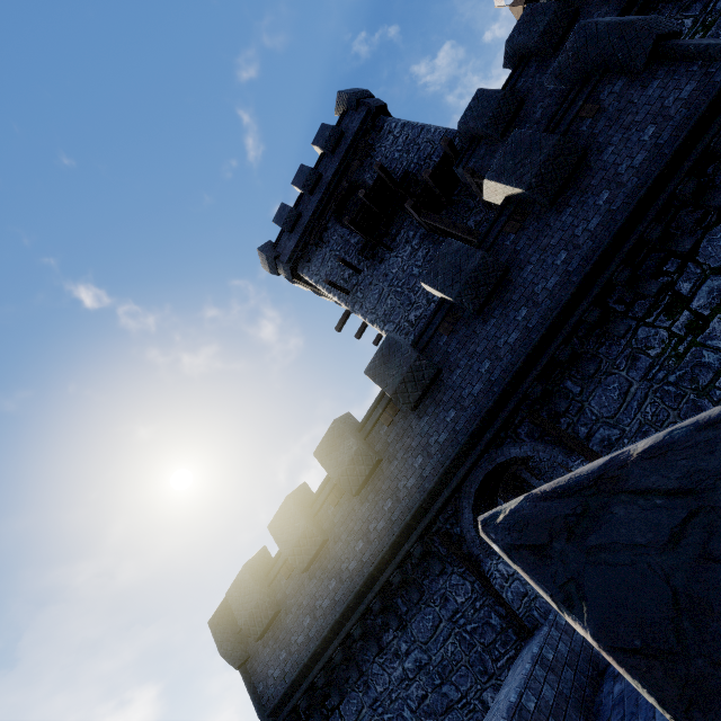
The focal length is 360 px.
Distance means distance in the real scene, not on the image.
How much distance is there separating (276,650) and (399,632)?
4362mm

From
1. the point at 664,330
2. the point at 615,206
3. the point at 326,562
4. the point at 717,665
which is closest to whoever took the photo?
the point at 717,665

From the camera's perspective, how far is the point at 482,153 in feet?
43.0

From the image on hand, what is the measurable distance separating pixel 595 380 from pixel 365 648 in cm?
920

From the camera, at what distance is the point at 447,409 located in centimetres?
923

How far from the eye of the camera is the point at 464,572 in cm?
873

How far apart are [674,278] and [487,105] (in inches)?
367

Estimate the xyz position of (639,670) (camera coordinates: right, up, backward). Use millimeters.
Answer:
(755, -840, -976)

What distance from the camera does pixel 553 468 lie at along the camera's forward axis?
2359 centimetres

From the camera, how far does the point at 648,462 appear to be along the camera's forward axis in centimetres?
104

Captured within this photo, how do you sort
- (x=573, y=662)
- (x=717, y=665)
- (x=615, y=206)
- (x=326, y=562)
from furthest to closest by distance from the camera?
(x=326, y=562) > (x=615, y=206) > (x=573, y=662) > (x=717, y=665)

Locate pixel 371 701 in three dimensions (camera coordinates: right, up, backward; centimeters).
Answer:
(28, -901, -953)

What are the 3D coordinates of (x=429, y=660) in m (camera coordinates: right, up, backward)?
(1.70, -7.37, -8.84)

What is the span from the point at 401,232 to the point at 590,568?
17.9 metres

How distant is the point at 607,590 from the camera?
104 cm

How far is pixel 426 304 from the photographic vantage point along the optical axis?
16.0 m

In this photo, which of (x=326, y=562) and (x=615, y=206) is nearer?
(x=615, y=206)

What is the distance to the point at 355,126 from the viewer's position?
20.2m

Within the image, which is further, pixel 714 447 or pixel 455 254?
pixel 455 254

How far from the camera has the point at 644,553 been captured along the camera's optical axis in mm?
1011

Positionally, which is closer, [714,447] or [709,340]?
[714,447]

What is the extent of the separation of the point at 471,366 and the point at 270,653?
35.3 feet

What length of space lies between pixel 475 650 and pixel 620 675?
329cm
